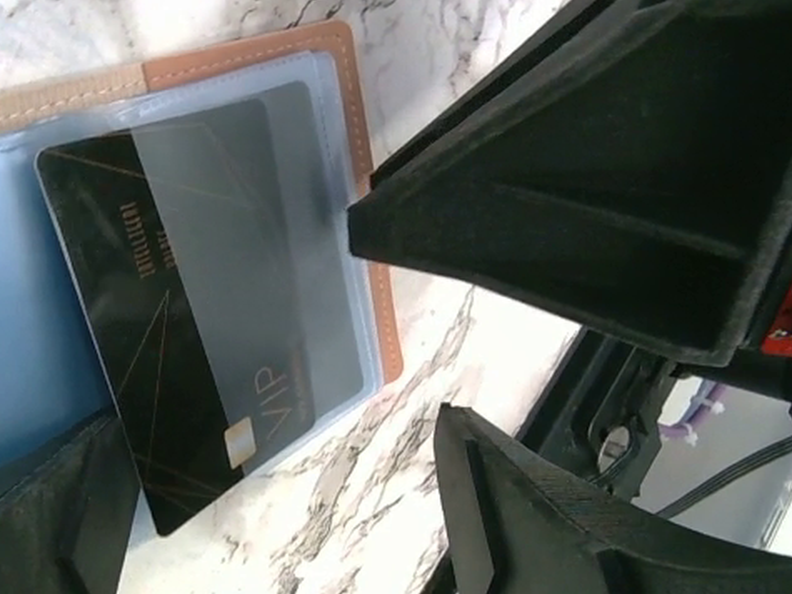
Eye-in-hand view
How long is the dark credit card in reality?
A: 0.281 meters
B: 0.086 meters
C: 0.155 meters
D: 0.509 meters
B
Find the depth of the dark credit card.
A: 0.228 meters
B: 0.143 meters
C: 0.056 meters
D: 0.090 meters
B
